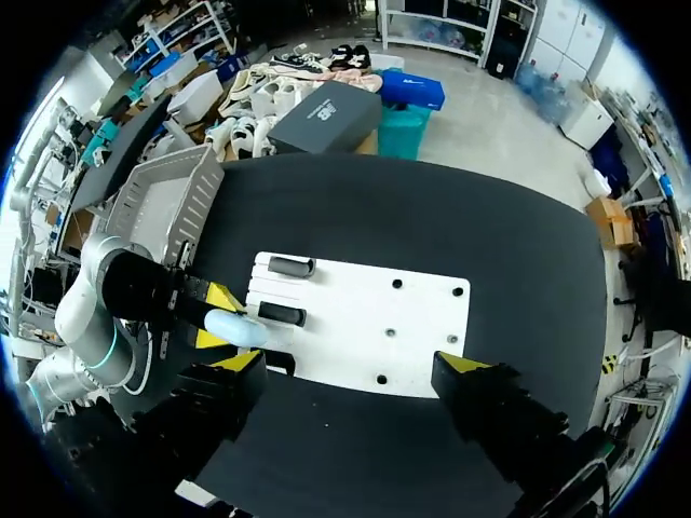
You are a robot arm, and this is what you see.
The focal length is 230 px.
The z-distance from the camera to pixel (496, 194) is 30.6 cm.
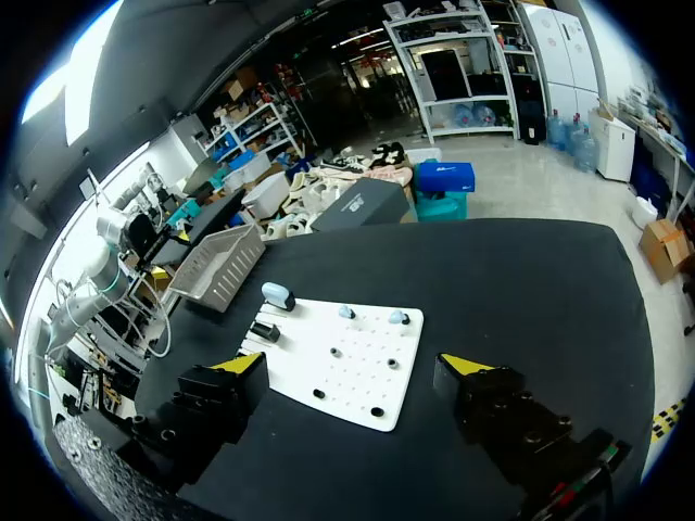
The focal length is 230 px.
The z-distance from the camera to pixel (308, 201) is 101.2 cm.
